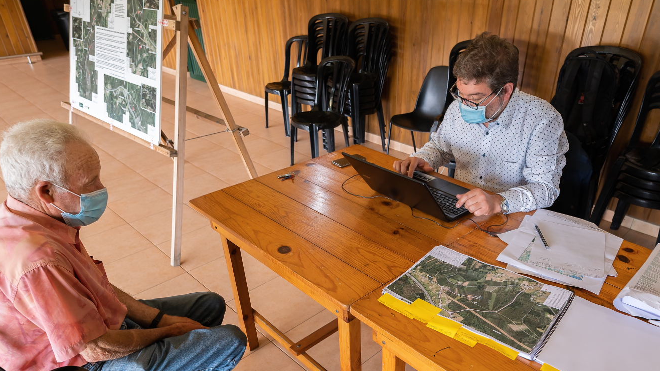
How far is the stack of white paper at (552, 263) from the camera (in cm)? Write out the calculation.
Edge pixels: (497, 235), (612, 266)
True size ~ 34.5 cm
Size in the image = sqrt((612 - 497)**2 + (266 - 235)**2) = 119 px
Focal length ~ 440 px
Depth = focal length * true size / size in the image = 440 * 34.5 / 119 = 127.6 cm
